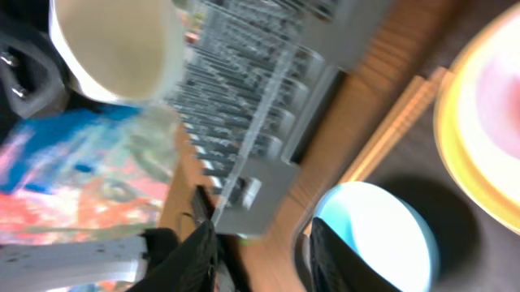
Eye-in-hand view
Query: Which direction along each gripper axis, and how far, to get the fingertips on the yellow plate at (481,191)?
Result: Right 17.9 centimetres, down 4.9 centimetres and forward 10.4 centimetres
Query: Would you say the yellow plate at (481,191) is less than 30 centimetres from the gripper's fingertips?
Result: Yes
